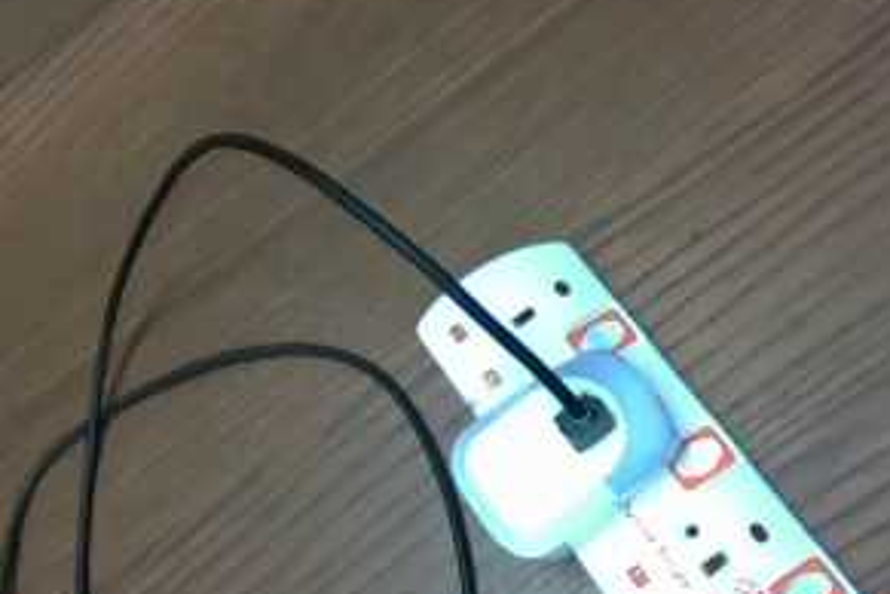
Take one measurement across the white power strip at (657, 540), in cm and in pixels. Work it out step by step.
Physical span: about 6.3 cm
Endpoints: (599, 583), (754, 470)
Span in the image = sqrt((754 - 599)^2 + (583 - 470)^2) = 192 px
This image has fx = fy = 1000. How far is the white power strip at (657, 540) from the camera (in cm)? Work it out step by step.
Depth = focal length * physical span / span in the image = 1000 * 6.3 / 192 = 32.8 cm
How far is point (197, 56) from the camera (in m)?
0.468
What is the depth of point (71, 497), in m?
0.438
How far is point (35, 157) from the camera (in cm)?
48.7
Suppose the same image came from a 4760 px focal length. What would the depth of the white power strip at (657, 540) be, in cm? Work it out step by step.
Depth = focal length * physical span / span in the image = 4760 * 6.3 / 192 = 156.2 cm
